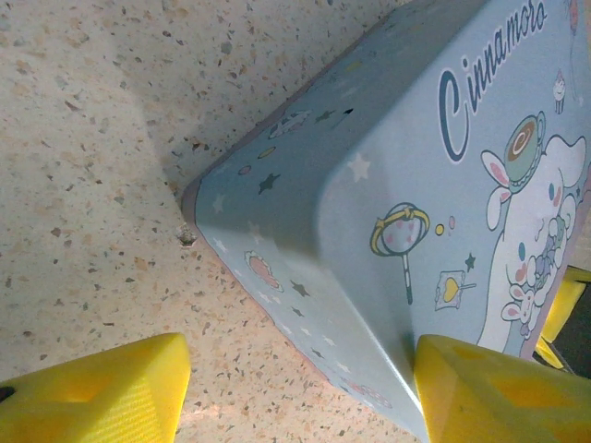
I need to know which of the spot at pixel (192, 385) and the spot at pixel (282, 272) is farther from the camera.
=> Of the pair the spot at pixel (192, 385) and the spot at pixel (282, 272), the one farther out is the spot at pixel (192, 385).
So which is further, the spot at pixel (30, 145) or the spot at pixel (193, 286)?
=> Ranking the spot at pixel (30, 145) and the spot at pixel (193, 286) by depth, the farther comes out as the spot at pixel (193, 286).
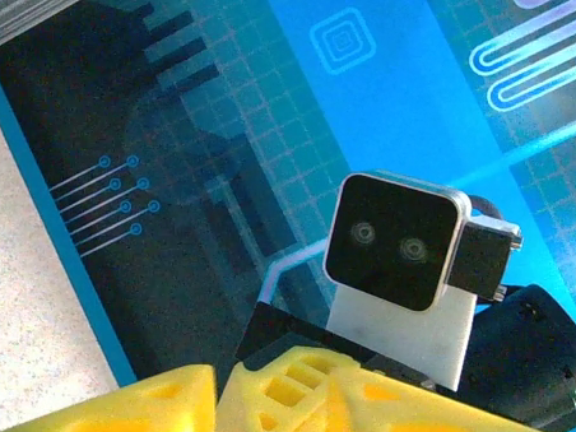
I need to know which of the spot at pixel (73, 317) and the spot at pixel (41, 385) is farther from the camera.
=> Of the pair the spot at pixel (73, 317) and the spot at pixel (41, 385), the one farther out is the spot at pixel (73, 317).
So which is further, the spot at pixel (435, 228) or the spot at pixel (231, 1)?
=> Ranking the spot at pixel (435, 228) and the spot at pixel (231, 1) by depth, the farther comes out as the spot at pixel (231, 1).
